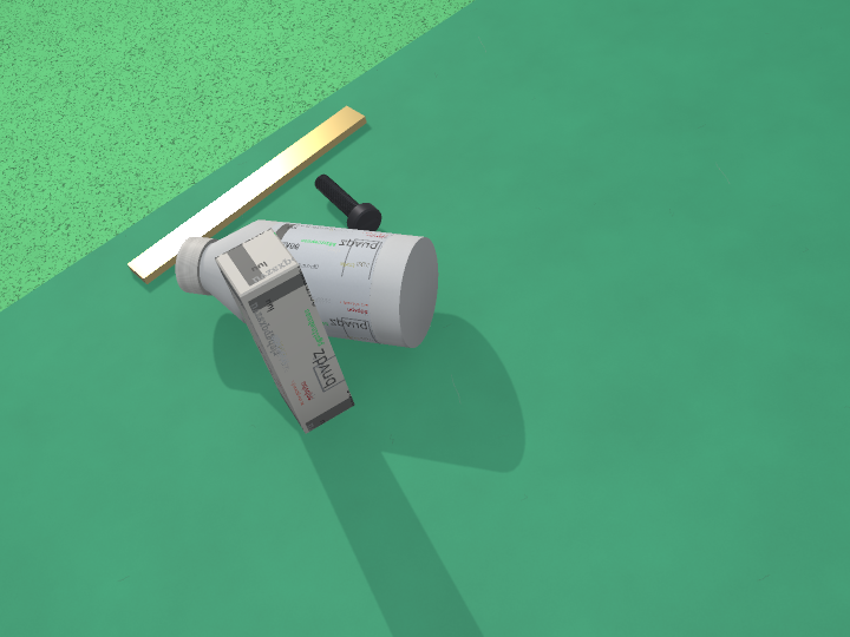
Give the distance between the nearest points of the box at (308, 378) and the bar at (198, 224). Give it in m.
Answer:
0.124
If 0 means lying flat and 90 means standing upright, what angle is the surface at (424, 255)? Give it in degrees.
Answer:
90
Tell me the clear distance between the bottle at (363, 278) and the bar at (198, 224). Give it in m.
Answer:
0.035
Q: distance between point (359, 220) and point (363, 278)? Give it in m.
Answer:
0.085
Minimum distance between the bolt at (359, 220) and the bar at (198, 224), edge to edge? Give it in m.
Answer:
0.027
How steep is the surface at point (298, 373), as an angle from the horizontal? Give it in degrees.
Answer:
90
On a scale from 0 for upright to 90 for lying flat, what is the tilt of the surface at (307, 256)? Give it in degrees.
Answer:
75
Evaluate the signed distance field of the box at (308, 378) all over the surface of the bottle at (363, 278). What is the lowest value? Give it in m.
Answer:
0.007
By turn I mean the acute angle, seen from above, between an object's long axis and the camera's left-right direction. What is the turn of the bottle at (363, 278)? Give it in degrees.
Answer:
18
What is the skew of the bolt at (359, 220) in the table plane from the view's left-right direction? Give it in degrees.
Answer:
54
